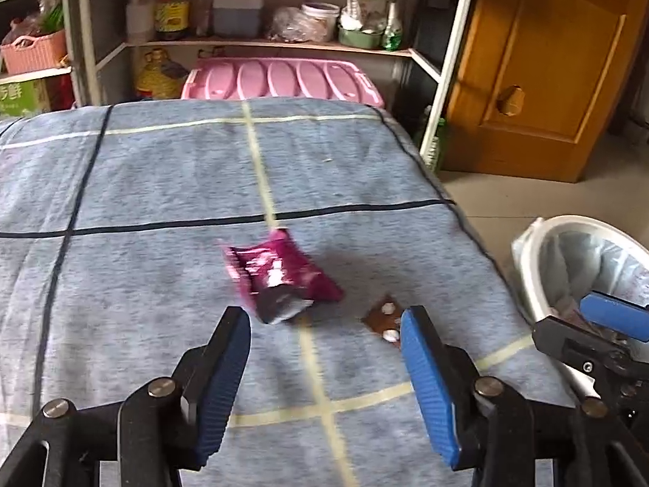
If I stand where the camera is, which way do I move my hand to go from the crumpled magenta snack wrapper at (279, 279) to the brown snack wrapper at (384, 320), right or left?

right

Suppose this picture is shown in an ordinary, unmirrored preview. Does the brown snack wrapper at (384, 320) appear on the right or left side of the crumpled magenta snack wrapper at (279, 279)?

right

